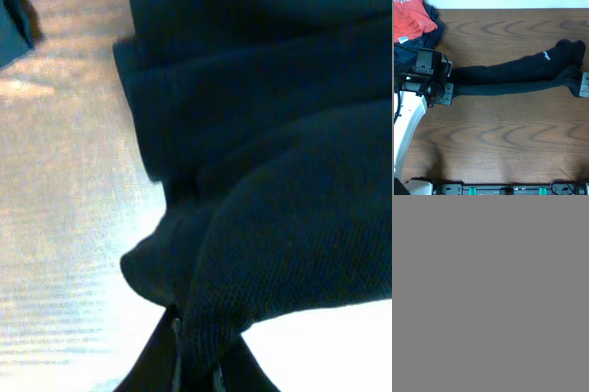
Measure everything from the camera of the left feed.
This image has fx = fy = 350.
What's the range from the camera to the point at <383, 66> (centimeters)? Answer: 19.6 centimeters
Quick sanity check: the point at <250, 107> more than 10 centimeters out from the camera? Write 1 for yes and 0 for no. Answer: 1
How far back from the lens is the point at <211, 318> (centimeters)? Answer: 7.9 centimeters
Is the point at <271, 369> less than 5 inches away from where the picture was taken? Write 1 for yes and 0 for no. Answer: 0
